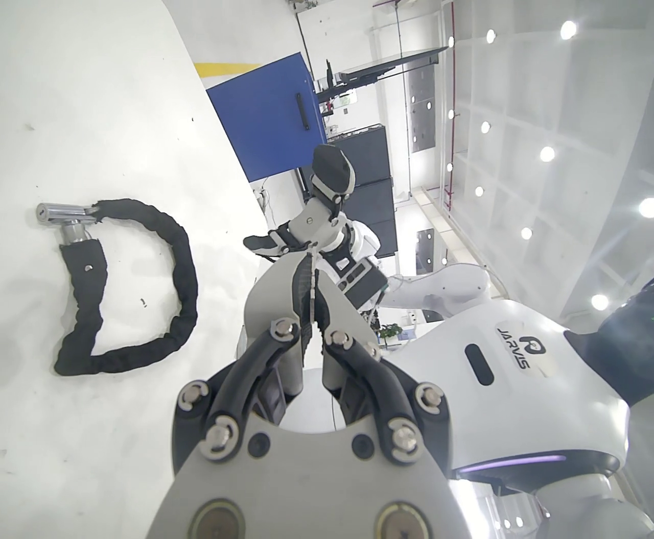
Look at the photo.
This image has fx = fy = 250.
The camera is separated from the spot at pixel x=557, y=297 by 3932 mm.
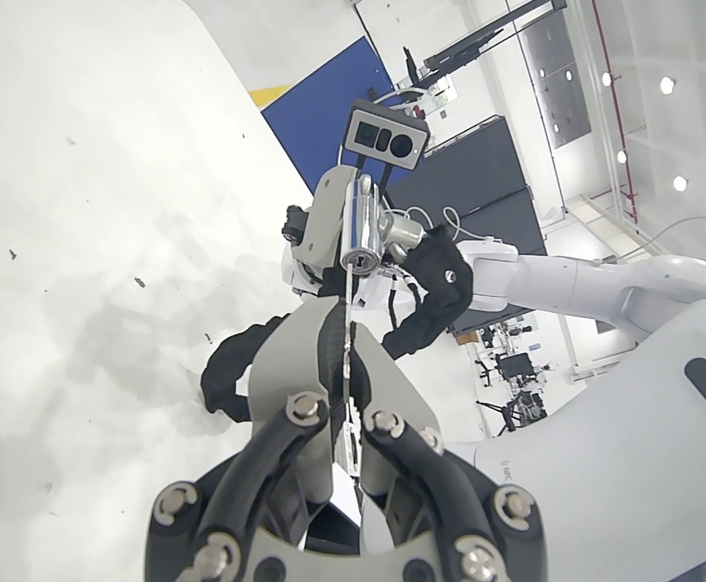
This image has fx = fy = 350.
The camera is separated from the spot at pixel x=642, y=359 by 392 mm.
